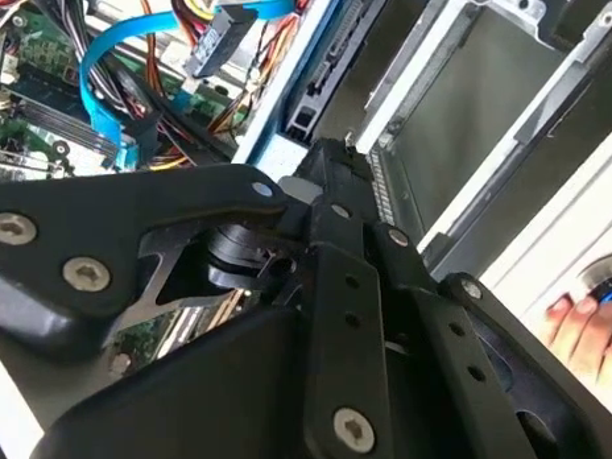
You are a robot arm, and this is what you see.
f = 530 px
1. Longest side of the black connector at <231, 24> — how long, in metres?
0.024 m, roughly.
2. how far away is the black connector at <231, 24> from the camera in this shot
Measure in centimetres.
That's 14.4 cm.
